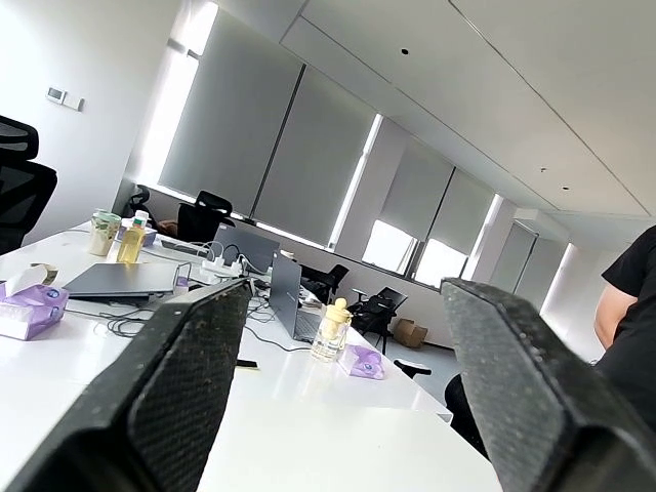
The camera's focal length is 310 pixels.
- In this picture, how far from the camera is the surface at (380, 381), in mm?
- approximately 920 mm
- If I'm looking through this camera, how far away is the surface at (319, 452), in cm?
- approximately 51.7 cm
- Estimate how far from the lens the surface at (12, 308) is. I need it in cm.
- approximately 50.0 cm
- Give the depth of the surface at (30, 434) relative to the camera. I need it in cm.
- approximately 35.4 cm
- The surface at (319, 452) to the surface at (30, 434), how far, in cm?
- approximately 38.1 cm
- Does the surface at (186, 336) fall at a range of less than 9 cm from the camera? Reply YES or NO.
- YES
